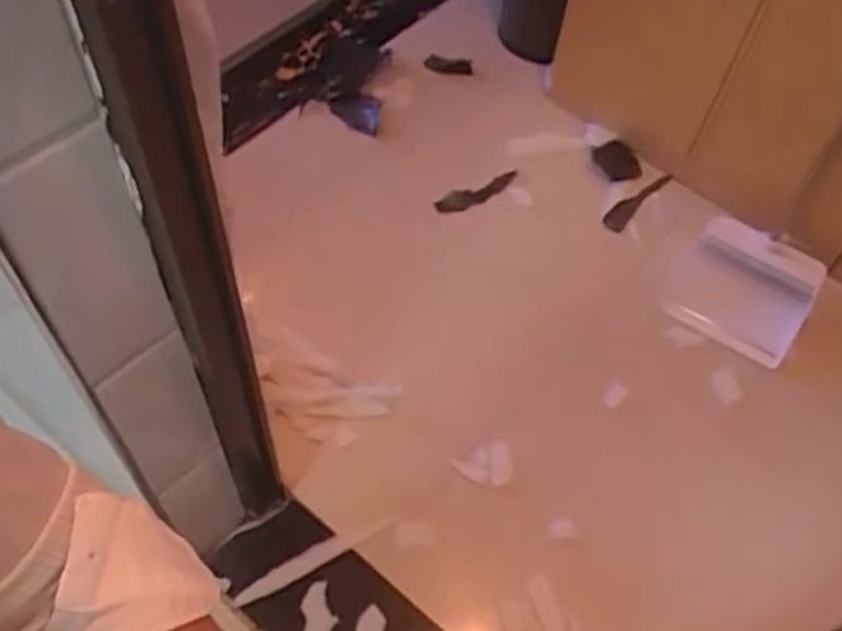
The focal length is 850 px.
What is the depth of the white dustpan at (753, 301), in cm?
167.6
